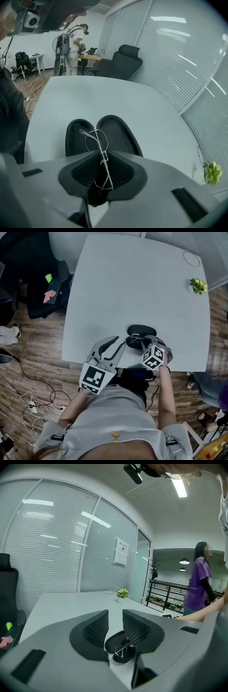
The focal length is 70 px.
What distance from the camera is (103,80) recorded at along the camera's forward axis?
15.20 inches

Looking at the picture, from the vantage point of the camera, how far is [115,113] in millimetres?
233

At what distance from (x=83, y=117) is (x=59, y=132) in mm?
75

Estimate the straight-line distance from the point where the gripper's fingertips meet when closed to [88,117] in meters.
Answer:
0.106

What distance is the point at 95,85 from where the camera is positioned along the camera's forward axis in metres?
0.320

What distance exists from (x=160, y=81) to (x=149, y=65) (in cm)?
27.5

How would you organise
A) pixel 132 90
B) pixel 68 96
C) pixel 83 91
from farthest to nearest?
1. pixel 132 90
2. pixel 83 91
3. pixel 68 96

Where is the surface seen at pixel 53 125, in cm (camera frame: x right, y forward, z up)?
(-14.9, 12.7, -2.9)

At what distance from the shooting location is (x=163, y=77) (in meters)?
0.621

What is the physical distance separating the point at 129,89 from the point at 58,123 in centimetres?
41.1

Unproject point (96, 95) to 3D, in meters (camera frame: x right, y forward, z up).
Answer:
(-0.070, 0.265, 0.077)

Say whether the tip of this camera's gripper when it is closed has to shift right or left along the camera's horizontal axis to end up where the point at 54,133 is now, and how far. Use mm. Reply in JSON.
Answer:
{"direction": "left", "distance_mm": 119}

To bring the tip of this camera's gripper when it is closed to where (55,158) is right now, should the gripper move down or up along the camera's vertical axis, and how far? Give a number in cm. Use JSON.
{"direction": "down", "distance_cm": 3.3}

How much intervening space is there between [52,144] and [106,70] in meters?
1.277

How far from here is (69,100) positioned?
0.652 ft

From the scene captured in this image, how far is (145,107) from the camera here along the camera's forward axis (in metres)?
0.338

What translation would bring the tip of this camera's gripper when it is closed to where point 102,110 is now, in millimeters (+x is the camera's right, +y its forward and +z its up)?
(-17, 120, 69)

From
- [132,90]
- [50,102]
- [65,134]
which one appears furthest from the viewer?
[132,90]

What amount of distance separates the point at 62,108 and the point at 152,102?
48.5cm

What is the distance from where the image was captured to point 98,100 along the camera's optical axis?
24.6 centimetres

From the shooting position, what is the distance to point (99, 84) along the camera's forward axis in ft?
1.102

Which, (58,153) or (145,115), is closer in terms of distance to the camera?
(58,153)

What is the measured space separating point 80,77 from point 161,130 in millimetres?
492

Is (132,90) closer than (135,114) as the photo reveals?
No

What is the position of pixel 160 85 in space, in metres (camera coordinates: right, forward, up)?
(0.536, 0.673, 0.321)

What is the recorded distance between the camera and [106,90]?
317mm

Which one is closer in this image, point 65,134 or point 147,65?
point 65,134
